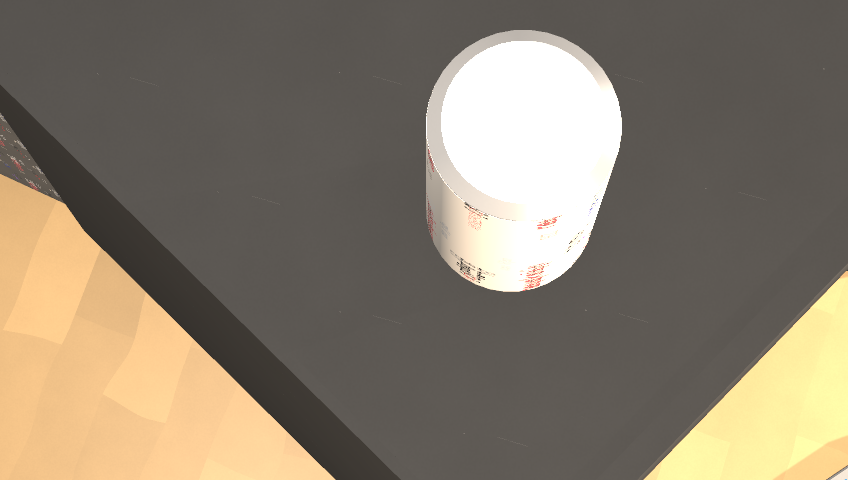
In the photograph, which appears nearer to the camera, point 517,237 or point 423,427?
point 517,237

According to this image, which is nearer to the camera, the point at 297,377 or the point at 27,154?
the point at 297,377

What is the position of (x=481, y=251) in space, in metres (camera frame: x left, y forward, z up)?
(-0.017, 0.807, -0.003)

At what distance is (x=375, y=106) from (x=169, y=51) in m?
0.068

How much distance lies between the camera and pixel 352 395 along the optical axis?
2.850ft

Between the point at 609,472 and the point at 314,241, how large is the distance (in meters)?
0.118

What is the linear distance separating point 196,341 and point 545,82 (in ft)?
1.761

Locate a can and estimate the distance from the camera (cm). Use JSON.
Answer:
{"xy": [518, 158], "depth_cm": 74.5}

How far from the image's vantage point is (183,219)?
2.881ft

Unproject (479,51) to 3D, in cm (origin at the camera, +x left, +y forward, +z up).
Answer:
(-1.5, 75.0, 5.1)

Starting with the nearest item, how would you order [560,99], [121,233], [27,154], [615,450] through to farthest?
[560,99], [615,450], [121,233], [27,154]

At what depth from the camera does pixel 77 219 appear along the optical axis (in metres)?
1.234

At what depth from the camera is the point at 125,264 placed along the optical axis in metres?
1.209

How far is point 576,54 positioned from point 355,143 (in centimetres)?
14.7

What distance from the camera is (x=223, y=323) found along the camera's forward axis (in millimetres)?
960

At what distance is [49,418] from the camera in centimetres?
126.0

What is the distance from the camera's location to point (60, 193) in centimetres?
116.3

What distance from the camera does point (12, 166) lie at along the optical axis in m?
1.230
